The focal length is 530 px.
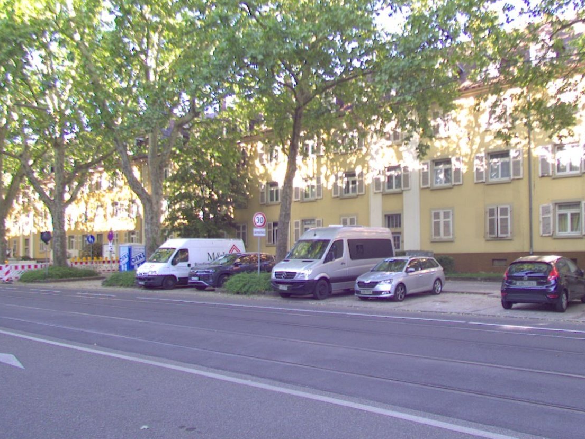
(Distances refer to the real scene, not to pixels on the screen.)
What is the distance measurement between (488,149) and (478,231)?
4355 mm

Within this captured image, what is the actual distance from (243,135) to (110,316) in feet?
75.2

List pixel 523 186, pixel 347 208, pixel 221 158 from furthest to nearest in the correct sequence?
pixel 221 158 > pixel 347 208 > pixel 523 186

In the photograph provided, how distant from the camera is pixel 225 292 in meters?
21.5

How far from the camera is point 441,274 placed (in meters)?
19.1

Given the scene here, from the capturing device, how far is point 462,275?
997 inches

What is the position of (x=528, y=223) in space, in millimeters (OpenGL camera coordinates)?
(12122, -203, -26277)

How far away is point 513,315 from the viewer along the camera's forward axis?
1316cm

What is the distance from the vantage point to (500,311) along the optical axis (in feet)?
47.1

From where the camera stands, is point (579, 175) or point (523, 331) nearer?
point (523, 331)

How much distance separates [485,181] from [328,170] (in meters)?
11.1

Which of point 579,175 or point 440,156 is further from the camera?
point 440,156

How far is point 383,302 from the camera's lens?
57.8 ft

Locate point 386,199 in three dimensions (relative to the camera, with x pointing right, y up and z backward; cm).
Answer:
(579, 118, -3220)

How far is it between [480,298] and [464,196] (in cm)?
1215

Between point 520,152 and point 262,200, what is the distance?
19282 millimetres

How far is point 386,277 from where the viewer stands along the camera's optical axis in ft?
56.6

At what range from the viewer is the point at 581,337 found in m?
8.51

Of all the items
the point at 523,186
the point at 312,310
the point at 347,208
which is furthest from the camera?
the point at 347,208

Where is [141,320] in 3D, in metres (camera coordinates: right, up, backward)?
(-3.46, -2.26, -12.42)

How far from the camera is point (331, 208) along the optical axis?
3525cm

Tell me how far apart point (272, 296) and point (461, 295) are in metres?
7.03

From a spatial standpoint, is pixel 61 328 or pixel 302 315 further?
pixel 302 315
